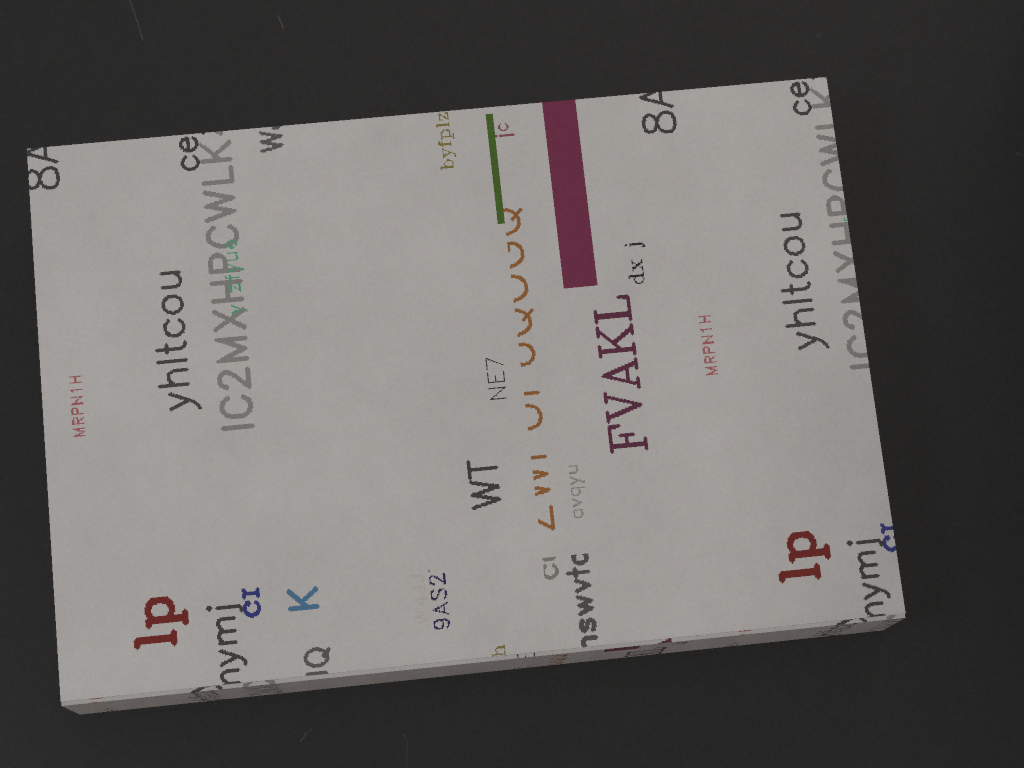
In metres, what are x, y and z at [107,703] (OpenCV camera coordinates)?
(-0.101, 0.080, 0.540)

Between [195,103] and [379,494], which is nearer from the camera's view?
[379,494]

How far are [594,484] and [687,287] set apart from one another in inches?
2.27

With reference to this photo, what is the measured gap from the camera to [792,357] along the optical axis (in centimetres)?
55.9

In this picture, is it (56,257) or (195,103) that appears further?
(195,103)

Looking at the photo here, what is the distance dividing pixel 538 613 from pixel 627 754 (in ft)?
0.17

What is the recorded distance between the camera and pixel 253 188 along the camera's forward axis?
564mm

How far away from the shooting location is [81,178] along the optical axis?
1.848ft

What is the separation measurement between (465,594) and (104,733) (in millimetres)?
103

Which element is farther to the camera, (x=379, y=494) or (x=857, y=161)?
(x=857, y=161)

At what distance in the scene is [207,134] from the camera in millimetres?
567

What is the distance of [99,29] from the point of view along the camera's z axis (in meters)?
0.60

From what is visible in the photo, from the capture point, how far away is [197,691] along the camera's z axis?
0.54 meters

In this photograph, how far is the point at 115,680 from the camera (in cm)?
53.5

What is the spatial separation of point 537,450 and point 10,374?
0.14 metres

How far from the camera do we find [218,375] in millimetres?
553

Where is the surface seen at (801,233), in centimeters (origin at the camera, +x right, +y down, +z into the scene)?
(7.6, -3.9, 56.7)
